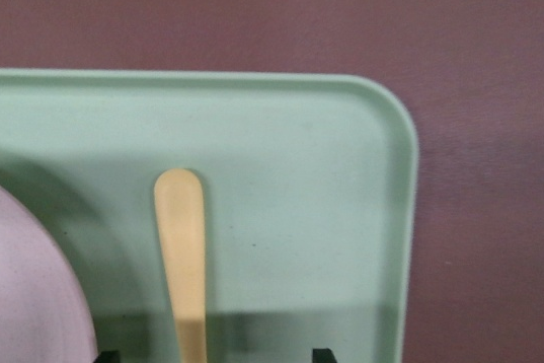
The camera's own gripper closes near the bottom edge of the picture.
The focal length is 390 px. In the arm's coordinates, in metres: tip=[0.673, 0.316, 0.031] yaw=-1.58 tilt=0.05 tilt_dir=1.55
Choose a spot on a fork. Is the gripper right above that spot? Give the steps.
Fork: pixel (188, 309)
Where the gripper would land: (223, 331)
Gap right in the image ≈ -0.016 m
Gap up in the image ≈ 0.013 m
Image right, in the arm's axes = (cos(yaw), sin(yaw)) = (cos(-1.58), sin(-1.58)) = (-0.009, -1.000)
Image up, in the arm's axes = (-sin(yaw), cos(yaw)) = (1.000, -0.009)
Move = gap right · image right + gap up · image up = -0.016 · (-0.009, -1.000) + 0.013 · (1.000, -0.009) = (0.013, 0.016) m
Goal = tip + move = (0.673, 0.316) + (0.013, 0.016) = (0.686, 0.332) m
Length of the move = √(0.013² + 0.016²) = 0.021 m
Lined up (within 0.02 m)? 0.021 ≥ 0.02, so no
